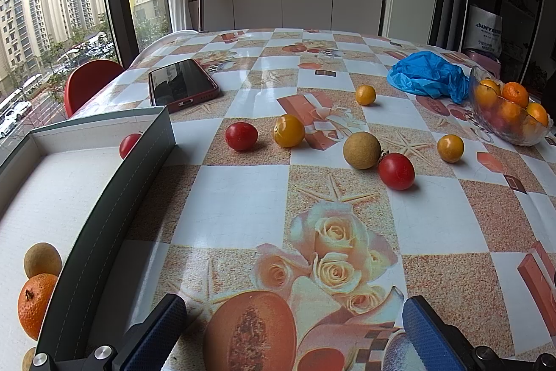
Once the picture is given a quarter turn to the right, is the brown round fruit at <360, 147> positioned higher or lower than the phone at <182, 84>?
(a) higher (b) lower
b
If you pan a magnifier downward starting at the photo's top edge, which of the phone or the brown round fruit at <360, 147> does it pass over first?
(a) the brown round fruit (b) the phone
b
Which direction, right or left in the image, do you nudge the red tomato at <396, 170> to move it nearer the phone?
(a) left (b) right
a
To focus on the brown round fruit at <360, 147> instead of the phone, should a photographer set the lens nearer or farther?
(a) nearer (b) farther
a
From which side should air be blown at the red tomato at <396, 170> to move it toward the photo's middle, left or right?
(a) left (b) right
b
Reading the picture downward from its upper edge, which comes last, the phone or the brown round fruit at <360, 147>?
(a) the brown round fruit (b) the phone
a
